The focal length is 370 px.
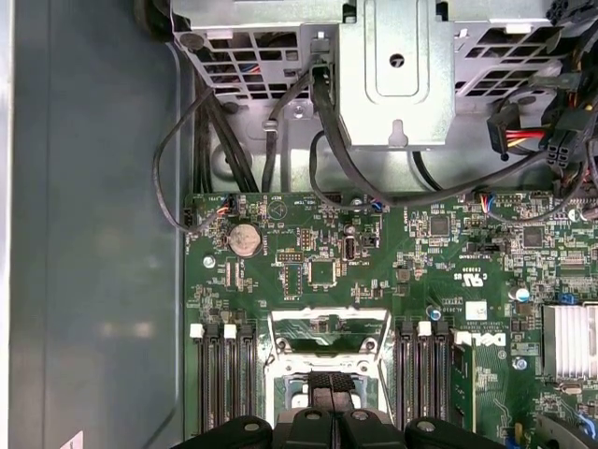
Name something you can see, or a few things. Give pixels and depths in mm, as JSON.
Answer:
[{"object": "cpu cover", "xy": [328, 315], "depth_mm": 234}, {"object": "green motherboard", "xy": [317, 271], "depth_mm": 235}]

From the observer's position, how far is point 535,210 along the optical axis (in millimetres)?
231

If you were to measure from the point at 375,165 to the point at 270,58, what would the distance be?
9.9 centimetres

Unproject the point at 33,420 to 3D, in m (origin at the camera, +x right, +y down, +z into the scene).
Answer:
(-0.082, 0.058, 0.112)

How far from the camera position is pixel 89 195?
0.142 m

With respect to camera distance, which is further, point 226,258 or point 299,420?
point 226,258

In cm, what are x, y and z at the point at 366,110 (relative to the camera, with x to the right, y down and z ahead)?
(2.8, -5.0, 15.4)

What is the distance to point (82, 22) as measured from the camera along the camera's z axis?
138 millimetres

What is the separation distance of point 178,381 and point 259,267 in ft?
0.285

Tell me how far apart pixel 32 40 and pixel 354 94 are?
11.3 centimetres

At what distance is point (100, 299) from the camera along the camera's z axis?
14.9cm

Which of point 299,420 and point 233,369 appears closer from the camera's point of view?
point 299,420

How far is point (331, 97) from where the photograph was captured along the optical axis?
17.1 centimetres

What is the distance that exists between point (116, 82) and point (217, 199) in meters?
0.094

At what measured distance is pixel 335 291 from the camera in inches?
9.22

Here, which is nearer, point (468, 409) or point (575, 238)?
point (468, 409)

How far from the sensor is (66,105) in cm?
12.8

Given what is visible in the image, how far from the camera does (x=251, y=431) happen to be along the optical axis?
99 millimetres
